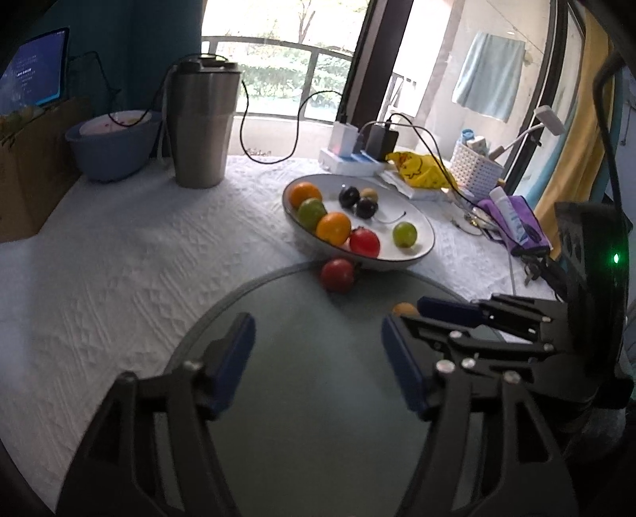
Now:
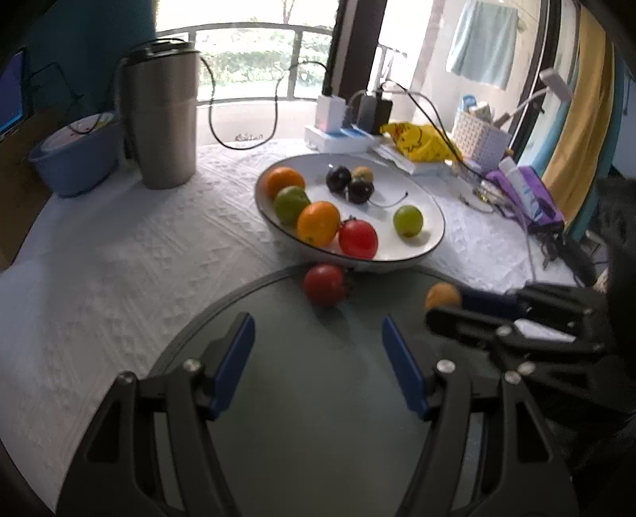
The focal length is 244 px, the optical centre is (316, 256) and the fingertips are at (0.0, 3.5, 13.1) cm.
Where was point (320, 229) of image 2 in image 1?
[335, 233]
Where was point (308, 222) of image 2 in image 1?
[326, 227]
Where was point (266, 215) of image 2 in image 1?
[292, 217]
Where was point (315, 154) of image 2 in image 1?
[329, 174]
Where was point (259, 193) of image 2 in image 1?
[285, 200]
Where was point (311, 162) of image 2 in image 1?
[327, 180]
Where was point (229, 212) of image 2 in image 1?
[256, 215]
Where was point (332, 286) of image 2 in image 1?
[344, 276]
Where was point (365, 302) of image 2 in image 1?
[367, 297]
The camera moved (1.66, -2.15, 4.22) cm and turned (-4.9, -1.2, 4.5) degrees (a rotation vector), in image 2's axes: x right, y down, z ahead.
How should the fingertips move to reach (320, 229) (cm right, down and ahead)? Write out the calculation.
In image 1: (335, 233)
Lens distortion: small
With the camera's turn undone = (335, 233) rotated by (4.9, 1.2, -4.5) degrees = (338, 210)
Shift in y = 210 - 229 = -19 px
Pixels from centre = 210 - 256 = -46 px
Depth = (focal length * move down - pixels from centre * move ahead) / shift = (244 * (-2.15) - (-46) * 4.22) / (-19) = (-524.6 - (-194.12)) / (-19) = -330.48 / (-19) = 17.4 cm
Right of the camera = (x - centre x) * depth / focal length = (320 - 316) * 17.4 / 244 = 0.3 cm
Down from the camera = (y - centre y) * depth / focal length = (229 - 256) * 17.4 / 244 = -1.9 cm
From the fingertips = (right, down, depth) - fingertips = (0.3, -1.9, 17.4) - (0.0, 3.5, 13.1) = (0.3, -5.4, 4.3) cm
Would the fingertips close on that exact spot? no
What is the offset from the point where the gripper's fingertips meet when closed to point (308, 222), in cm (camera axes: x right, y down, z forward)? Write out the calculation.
In image 1: (326, 227)
Lens distortion: small
With the camera's turn undone = (326, 227) rotated by (4.9, 1.2, -4.5) degrees = (328, 205)
Shift in x = 328 - 308 = 20 px
Pixels from centre = 328 - 316 = 12 px
Depth = (focal length * move right - pixels from centre * move ahead) / shift = (244 * 1.66 - 12 * 4.22) / 20 = (405.04 - 50.64) / 20 = 354.4 / 20 = 17.7 cm
Right of the camera = (x - centre x) * depth / focal length = (308 - 316) * 17.7 / 244 = -0.6 cm
Down from the camera = (y - centre y) * depth / focal length = (222 - 256) * 17.7 / 244 = -2.5 cm
From the fingertips = (right, down, depth) - fingertips = (-0.6, -2.5, 17.7) - (0.0, 3.5, 13.1) = (-0.6, -6.0, 4.6) cm
Would the fingertips close on that exact spot? no
